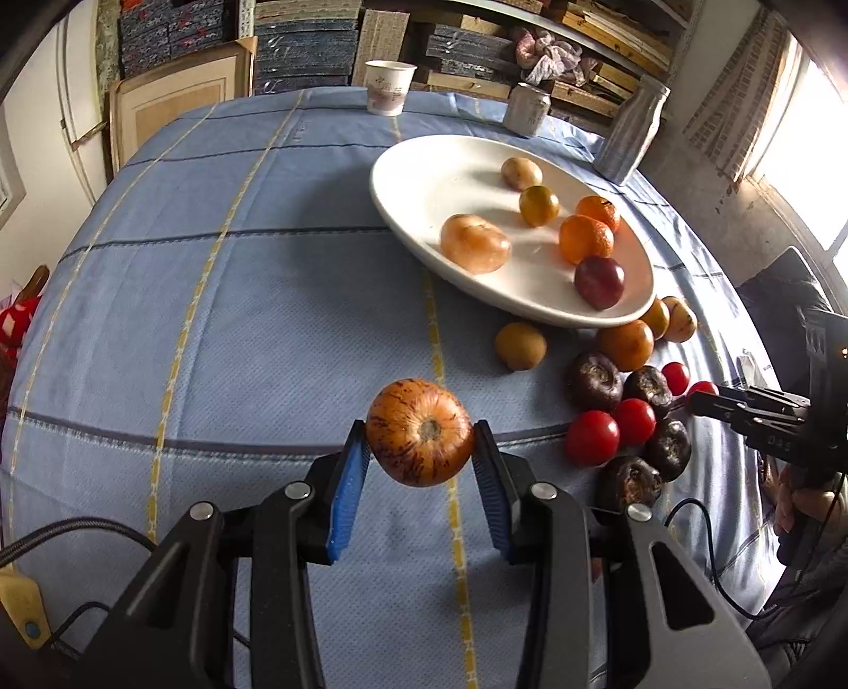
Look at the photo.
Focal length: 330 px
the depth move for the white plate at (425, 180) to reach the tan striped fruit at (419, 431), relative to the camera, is closer
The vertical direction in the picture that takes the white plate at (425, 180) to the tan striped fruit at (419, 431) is down.
